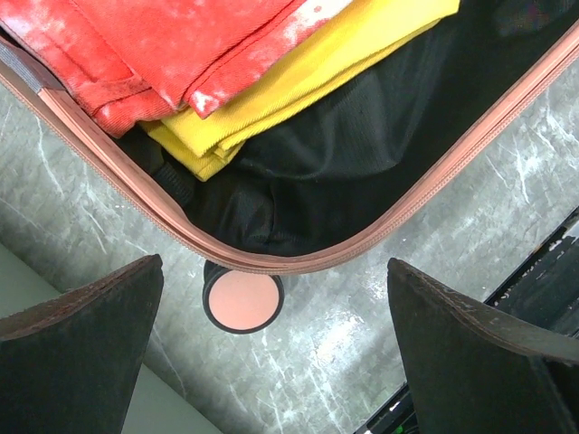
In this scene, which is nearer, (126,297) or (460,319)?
(460,319)

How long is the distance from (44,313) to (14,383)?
2.2 cm

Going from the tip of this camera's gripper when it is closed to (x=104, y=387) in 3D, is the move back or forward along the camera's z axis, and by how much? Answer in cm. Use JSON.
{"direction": "back", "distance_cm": 4.5}

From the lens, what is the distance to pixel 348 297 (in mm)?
310

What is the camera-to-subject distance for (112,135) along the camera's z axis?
21.2 centimetres

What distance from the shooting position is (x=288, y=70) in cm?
22.8

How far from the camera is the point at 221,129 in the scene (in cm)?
22.6

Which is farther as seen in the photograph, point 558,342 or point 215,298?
point 215,298

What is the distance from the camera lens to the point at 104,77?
0.215 metres

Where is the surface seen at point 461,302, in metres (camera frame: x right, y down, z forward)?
(0.044, 0.022, 0.099)

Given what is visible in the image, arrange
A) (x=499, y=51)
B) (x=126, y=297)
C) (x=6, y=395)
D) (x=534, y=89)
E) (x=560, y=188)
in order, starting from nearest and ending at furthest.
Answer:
1. (x=6, y=395)
2. (x=126, y=297)
3. (x=534, y=89)
4. (x=499, y=51)
5. (x=560, y=188)

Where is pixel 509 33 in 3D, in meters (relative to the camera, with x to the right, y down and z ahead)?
(0.128, -0.107, 0.226)

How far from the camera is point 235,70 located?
199mm

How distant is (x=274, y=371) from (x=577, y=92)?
317 millimetres

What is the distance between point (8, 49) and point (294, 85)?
5.75 inches

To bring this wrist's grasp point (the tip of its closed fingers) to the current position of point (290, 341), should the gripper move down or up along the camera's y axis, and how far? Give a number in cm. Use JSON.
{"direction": "down", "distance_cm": 8.2}

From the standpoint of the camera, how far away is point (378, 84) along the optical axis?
26.1cm

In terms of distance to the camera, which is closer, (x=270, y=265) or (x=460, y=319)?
(x=460, y=319)

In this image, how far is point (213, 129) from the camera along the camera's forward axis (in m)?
0.226

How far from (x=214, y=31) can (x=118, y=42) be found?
2.08 inches

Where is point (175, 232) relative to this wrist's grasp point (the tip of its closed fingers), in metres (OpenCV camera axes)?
(-0.049, -0.011, 0.041)

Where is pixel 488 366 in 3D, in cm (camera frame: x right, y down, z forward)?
(3.8, 2.9, 7.4)

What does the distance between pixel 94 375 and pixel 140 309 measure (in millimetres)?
32

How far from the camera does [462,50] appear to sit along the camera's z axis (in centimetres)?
24.2

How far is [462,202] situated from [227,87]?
0.658 feet

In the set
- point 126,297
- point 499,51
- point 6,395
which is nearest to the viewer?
point 6,395

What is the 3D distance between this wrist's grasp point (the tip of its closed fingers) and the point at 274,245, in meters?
0.070
